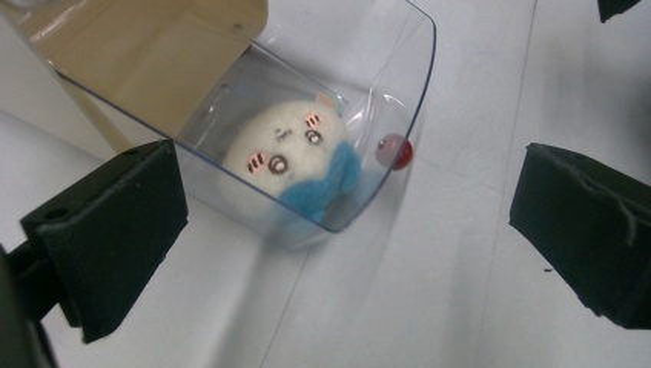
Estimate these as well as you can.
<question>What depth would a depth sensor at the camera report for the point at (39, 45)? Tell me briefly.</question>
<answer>Looks like 0.176 m.</answer>
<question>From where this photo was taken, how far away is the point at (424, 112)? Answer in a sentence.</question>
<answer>It's roughly 0.213 m from the lens.</answer>
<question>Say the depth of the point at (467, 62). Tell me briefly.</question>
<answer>About 0.237 m.</answer>
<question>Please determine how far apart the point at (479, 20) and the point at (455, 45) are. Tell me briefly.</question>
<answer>Somewhere around 0.039 m.</answer>
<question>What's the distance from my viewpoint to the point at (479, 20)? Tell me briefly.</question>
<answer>Maybe 0.257 m.</answer>
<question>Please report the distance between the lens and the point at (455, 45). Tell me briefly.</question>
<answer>Roughly 0.243 m from the viewpoint.</answer>
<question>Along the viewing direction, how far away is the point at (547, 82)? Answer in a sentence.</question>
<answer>The camera is 0.237 m from the point at (547, 82).</answer>
